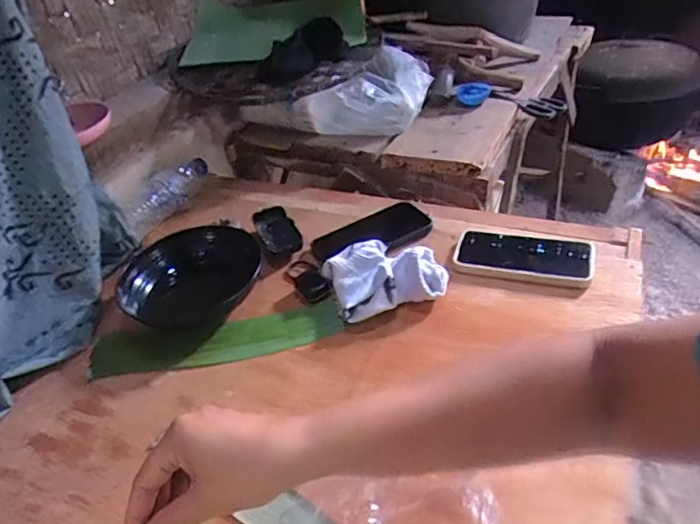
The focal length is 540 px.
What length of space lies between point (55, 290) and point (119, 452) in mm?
262

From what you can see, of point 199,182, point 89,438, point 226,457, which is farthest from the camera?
point 199,182

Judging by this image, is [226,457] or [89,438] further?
[89,438]

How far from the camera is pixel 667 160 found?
1.896 m

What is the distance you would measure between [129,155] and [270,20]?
421 millimetres

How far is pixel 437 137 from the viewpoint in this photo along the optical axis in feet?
2.978

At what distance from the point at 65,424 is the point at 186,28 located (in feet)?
2.636

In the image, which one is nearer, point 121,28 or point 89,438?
point 89,438

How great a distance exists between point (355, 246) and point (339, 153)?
0.287 metres

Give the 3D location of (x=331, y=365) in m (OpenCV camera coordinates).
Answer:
(-0.021, 0.116, 0.599)

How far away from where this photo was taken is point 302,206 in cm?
85.7

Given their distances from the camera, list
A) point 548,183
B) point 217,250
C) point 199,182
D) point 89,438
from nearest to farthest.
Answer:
point 89,438, point 217,250, point 199,182, point 548,183

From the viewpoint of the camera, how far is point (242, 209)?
0.868 meters

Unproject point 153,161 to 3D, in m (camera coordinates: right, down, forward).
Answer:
(-0.331, -0.170, 0.902)

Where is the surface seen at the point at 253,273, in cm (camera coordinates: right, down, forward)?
(-13.1, 1.6, 72.5)

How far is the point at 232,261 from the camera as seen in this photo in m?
0.734

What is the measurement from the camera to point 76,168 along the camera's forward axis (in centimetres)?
71.7

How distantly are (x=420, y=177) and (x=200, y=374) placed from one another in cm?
47.9

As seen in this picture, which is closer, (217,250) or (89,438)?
(89,438)

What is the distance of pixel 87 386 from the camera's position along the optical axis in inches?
24.59

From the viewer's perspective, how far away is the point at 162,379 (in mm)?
612

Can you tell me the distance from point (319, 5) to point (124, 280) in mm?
628

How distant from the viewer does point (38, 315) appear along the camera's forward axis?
67.2cm
